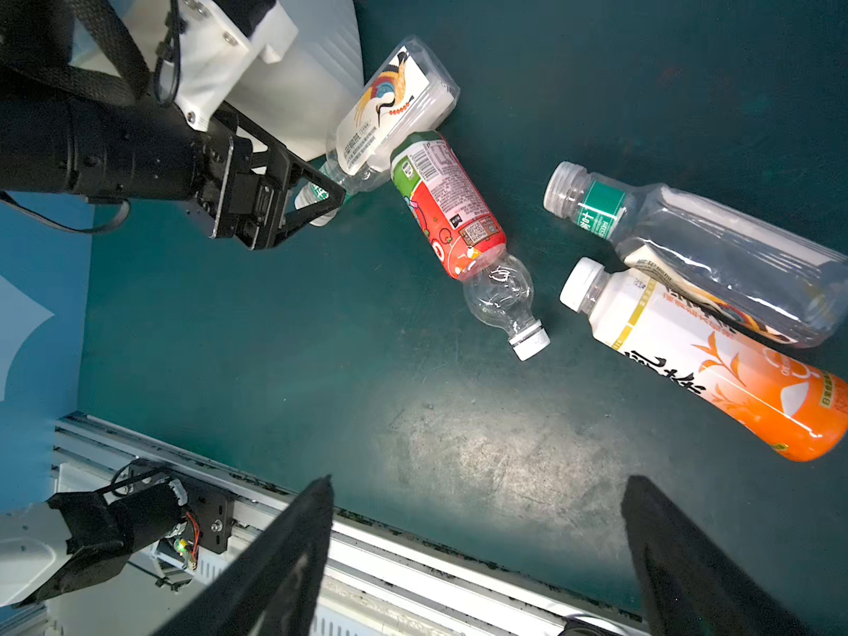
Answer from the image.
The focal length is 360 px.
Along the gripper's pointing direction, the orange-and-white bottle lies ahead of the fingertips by 5.3 inches.
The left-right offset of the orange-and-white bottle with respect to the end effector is 6.5 inches right.
